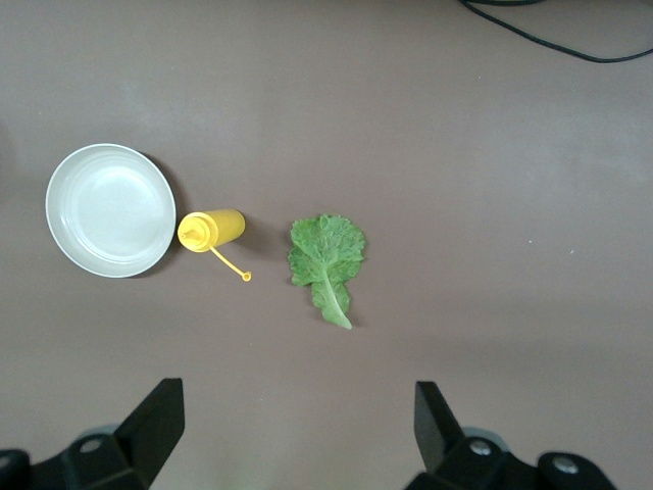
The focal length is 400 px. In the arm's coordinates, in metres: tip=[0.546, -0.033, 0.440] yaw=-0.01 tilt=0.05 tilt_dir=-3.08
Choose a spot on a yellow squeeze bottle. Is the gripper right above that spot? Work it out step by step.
Yellow squeeze bottle: at (211, 230)
Going straight down, the gripper lands at: (333, 252)
Gap right in the picture ≈ -0.143 m
Gap up in the picture ≈ 0.044 m
Picture right, in the arm's axes = (cos(yaw), sin(yaw)) = (cos(-0.01), sin(-0.01)) = (1.000, -0.010)
Picture up, in the arm's axes = (-sin(yaw), cos(yaw)) = (0.010, 1.000)
Move = gap right × picture right + gap up × picture up = -0.143 × (1.000, -0.010) + 0.044 × (0.010, 1.000) = (-0.143, 0.045) m
Goal = tip + move = (0.546, -0.033) + (-0.143, 0.045) = (0.403, 0.012) m
Length of the move = √((-0.143)² + 0.045²) = 0.150 m
Lined up (within 0.02 m)? 0.150 ≥ 0.02, so no
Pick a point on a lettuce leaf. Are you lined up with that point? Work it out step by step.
Lettuce leaf: at (327, 255)
Going straight down, the gripper lands at: (333, 252)
Gap right in the picture ≈ -0.009 m
Gap up in the picture ≈ -0.004 m
Picture right, in the arm's axes = (cos(yaw), sin(yaw)) = (cos(-0.01), sin(-0.01)) = (1.000, -0.010)
Picture up, in the arm's axes = (-sin(yaw), cos(yaw)) = (0.010, 1.000)
Move = gap right × picture right + gap up × picture up = -0.009 × (1.000, -0.010) + (-0.004) × (0.010, 1.000) = (-0.009, -0.004) m
Goal = tip + move = (0.546, -0.033) + (-0.009, -0.004) = (0.537, -0.037) m
Length of the move = √((-0.009)² + (-0.004)²) = 0.010 m
Lined up (within 0.02 m)? 0.010 < 0.02, so yes
